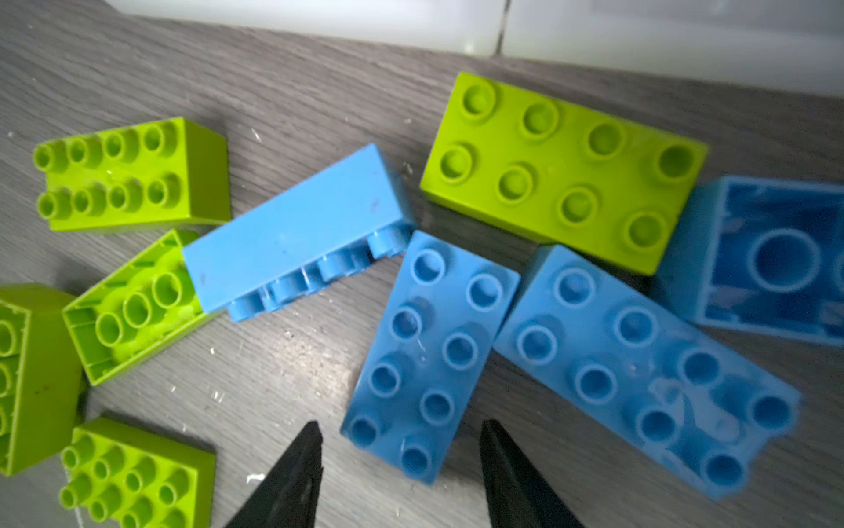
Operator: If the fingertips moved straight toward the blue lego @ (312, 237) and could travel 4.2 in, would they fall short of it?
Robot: Nope
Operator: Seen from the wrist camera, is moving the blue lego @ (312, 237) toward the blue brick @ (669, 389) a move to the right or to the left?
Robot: Right
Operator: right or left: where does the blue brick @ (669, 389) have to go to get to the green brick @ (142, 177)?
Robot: Left
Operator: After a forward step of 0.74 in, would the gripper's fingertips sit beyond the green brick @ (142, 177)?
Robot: Nope
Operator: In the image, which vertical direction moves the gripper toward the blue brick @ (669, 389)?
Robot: Up
